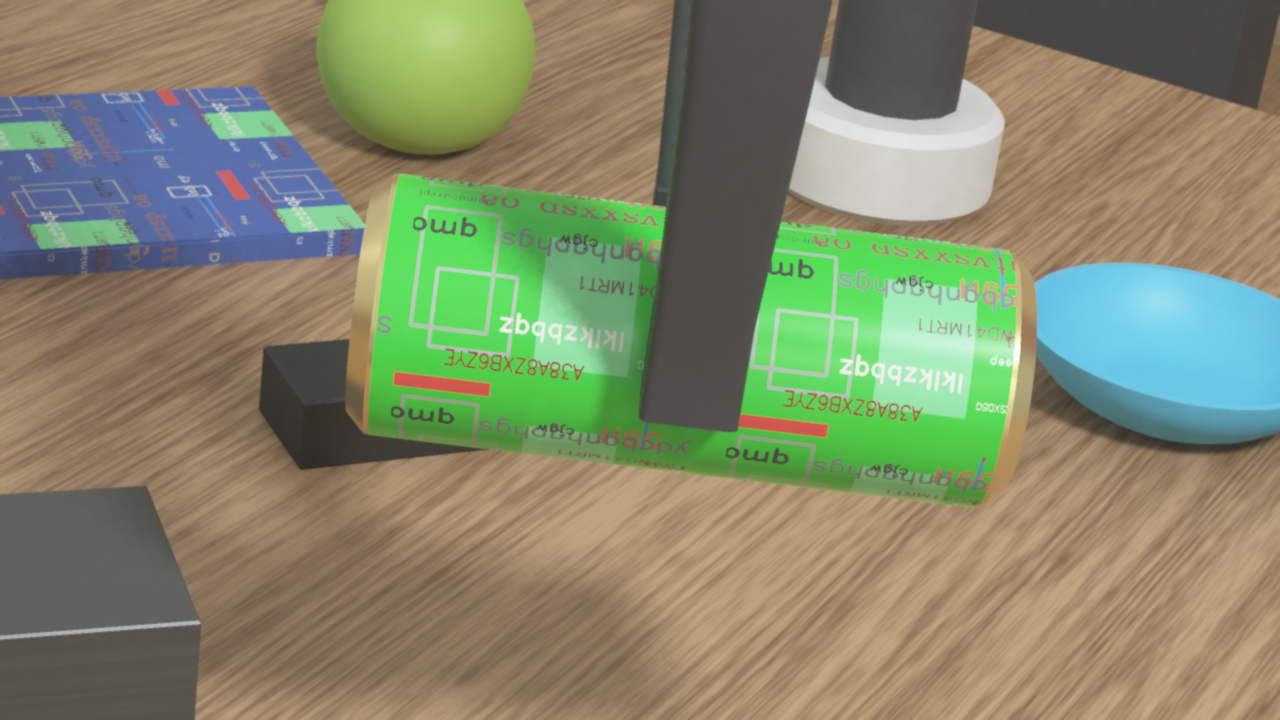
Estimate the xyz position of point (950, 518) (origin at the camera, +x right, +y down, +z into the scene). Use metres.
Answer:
(0.090, 0.046, 0.843)

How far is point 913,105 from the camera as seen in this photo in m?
1.026

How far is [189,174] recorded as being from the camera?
971mm

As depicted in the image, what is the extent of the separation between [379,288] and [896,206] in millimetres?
484

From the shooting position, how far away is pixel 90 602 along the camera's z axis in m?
0.632

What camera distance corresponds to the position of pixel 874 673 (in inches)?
30.01

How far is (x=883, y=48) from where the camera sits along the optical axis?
101.9 cm

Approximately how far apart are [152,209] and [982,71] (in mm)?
391

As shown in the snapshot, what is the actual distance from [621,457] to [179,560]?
8.81 inches

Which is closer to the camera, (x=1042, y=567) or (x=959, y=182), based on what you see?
(x=1042, y=567)

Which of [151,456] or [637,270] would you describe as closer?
[637,270]

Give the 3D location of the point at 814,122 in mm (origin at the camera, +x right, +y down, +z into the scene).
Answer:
(61, -84, 1024)

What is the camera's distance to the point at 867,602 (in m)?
0.794

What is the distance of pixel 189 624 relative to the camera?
63.0cm

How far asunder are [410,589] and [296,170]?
25.5cm

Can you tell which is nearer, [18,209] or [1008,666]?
[1008,666]

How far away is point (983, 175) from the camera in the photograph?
3.406 ft
